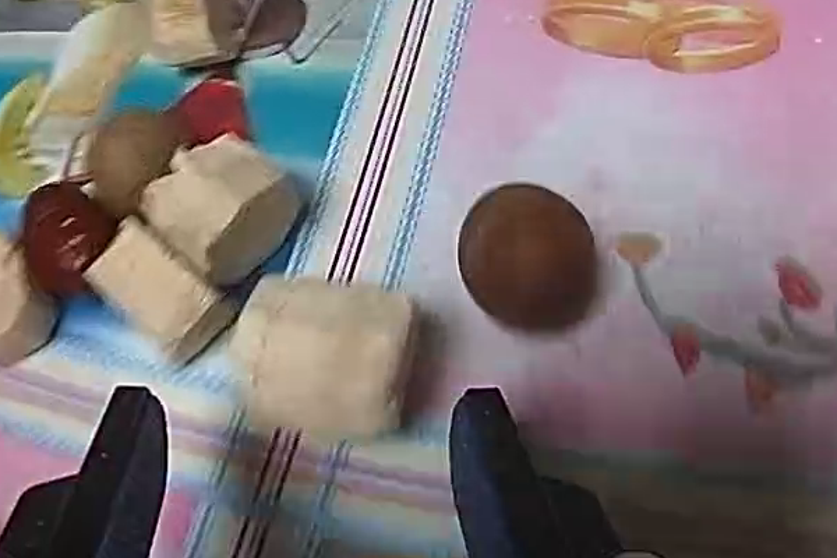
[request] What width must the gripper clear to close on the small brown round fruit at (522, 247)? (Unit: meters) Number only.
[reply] 0.023
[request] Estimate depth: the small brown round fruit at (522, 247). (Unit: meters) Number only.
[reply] 0.136
